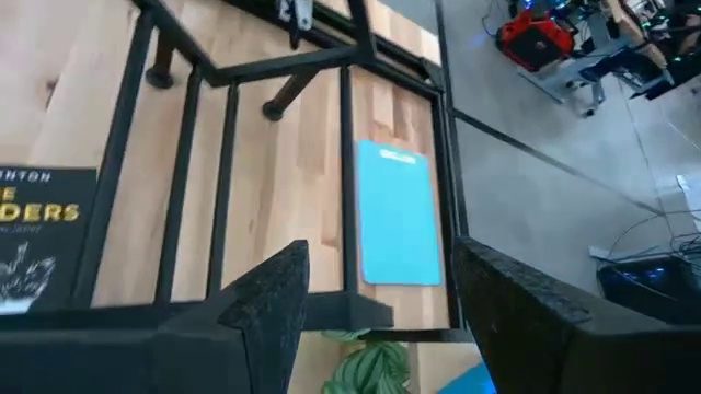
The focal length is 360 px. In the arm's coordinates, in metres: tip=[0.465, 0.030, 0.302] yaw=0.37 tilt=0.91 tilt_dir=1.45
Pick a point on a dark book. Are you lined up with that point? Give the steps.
Dark book: pixel (45, 193)
Going straight down, the gripper lands at: (198, 319)
Error right in the picture ≈ -0.147 m
Error up in the picture ≈ 0.094 m
Picture right, in the arm's axes = (cos(yaw), sin(yaw)) = (cos(0.37), sin(0.37)) = (0.932, 0.362)
Picture up, in the arm's axes = (-sin(yaw), cos(yaw)) = (-0.362, 0.932)
Move = error right · picture right + error up · picture up = -0.147 · (0.932, 0.362) + 0.094 · (-0.362, 0.932) = (-0.171, 0.034) m
Target = tip + move = (0.465, 0.030) + (-0.171, 0.034) = (0.294, 0.064) m
Length of the move = √((-0.171)² + 0.034²) = 0.174 m
Lined up (within 0.02 m)? 0.174 ≥ 0.02, so no
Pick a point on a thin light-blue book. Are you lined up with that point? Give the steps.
Thin light-blue book: pixel (400, 251)
Going straight down, the gripper lands at: (198, 319)
Error right in the picture ≈ 0.271 m
Error up in the picture ≈ 0.109 m
Picture right, in the arm's axes = (cos(yaw), sin(yaw)) = (cos(0.37), sin(0.37)) = (0.932, 0.362)
Picture up, in the arm's axes = (-sin(yaw), cos(yaw)) = (-0.362, 0.932)
Move = error right · picture right + error up · picture up = 0.271 · (0.932, 0.362) + 0.109 · (-0.362, 0.932) = (0.213, 0.200) m
Target = tip + move = (0.465, 0.030) + (0.213, 0.200) = (0.678, 0.230) m
Length of the move = √(0.213² + 0.200²) = 0.292 m
Lined up (within 0.02 m)? 0.292 ≥ 0.02, so no
